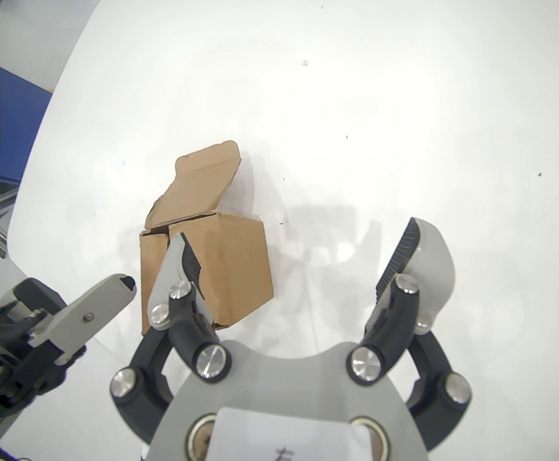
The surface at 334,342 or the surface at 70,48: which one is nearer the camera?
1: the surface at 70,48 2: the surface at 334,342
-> 2
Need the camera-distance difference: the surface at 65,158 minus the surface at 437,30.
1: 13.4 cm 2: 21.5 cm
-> 1
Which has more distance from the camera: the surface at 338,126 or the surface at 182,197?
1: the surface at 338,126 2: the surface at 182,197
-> 1
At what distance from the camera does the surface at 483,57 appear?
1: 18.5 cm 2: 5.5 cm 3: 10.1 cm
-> 1
